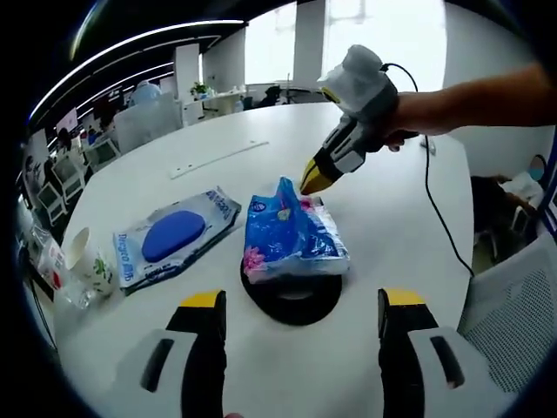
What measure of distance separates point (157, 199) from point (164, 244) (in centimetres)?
15.5

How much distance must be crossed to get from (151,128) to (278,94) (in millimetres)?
1894

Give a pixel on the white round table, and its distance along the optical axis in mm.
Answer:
(262, 131), 595 mm

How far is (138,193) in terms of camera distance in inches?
12.46

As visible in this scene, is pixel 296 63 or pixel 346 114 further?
pixel 296 63

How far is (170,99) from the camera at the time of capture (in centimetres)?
79.0

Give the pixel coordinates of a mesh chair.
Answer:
(513, 321)

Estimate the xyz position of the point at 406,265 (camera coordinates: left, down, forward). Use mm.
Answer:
(-145, 67, 206)

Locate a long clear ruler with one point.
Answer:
[218, 158]

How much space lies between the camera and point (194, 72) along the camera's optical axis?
3414 mm

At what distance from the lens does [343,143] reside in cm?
20.0

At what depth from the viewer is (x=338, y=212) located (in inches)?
11.12

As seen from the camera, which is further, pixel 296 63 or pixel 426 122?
pixel 296 63

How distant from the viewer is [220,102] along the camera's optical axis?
3285mm

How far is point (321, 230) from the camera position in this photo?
0.187 m

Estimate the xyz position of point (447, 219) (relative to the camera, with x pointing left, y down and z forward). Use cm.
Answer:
(-30.0, 1.1, 27.4)

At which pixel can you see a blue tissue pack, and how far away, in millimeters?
(291, 236), 178 millimeters

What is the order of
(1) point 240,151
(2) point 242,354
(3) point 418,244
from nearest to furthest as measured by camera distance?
1. (2) point 242,354
2. (3) point 418,244
3. (1) point 240,151

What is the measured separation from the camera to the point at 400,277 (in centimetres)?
19.4

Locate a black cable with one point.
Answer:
(434, 209)

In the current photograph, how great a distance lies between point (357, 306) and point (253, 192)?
0.799ft

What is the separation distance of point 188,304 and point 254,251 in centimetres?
9.3

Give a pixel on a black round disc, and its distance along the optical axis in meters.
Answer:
(296, 306), 0.165 meters
